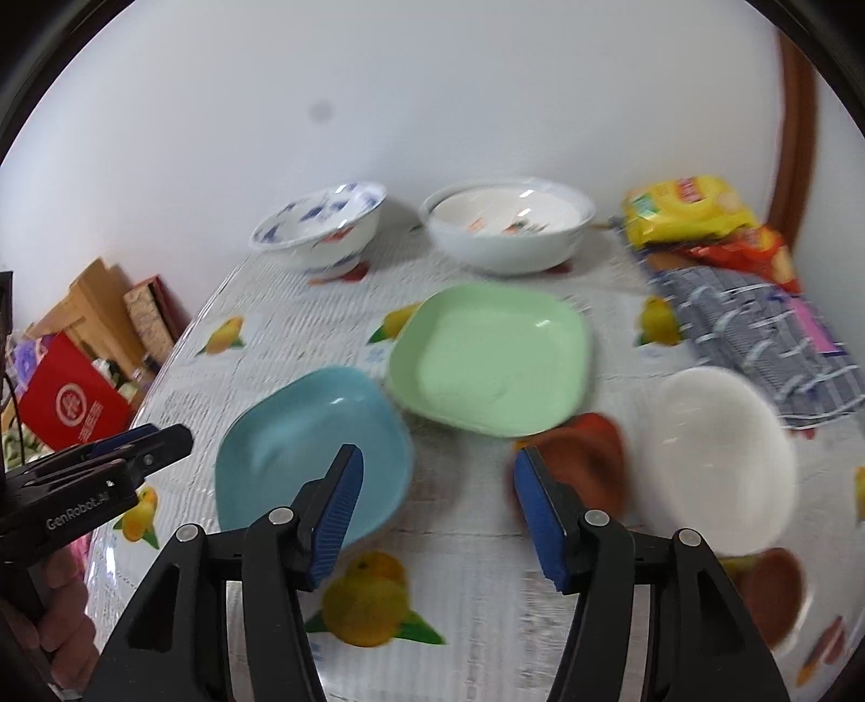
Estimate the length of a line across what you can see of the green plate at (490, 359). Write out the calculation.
Actual span ≈ 14.8 cm
Edge pixels: (396, 338), (589, 379)
Span in pixels = √((589 - 396)² + (379 - 338)²) = 197 px
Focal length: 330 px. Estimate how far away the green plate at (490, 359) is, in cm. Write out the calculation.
Depth = focal length · actual span / span in pixels = 330 · 14.8 / 197 = 24.8 cm
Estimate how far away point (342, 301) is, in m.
0.355
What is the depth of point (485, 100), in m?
0.326
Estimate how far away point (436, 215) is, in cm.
36.4
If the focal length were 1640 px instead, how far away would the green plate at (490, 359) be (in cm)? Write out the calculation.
Depth = focal length · actual span / span in pixels = 1640 · 14.8 / 197 = 123.2 cm
